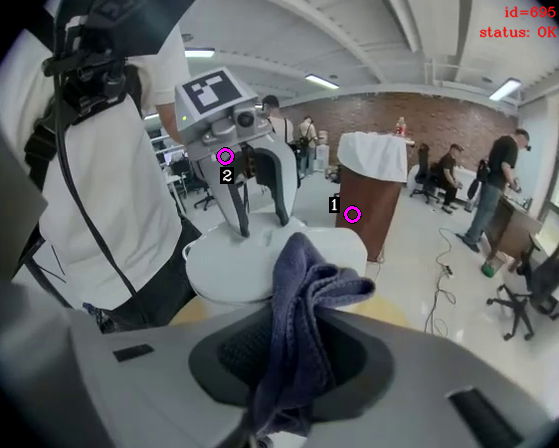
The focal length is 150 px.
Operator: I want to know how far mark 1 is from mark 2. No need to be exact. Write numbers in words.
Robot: Ninety-six centimetres
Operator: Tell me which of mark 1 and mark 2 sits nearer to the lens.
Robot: Mark 2
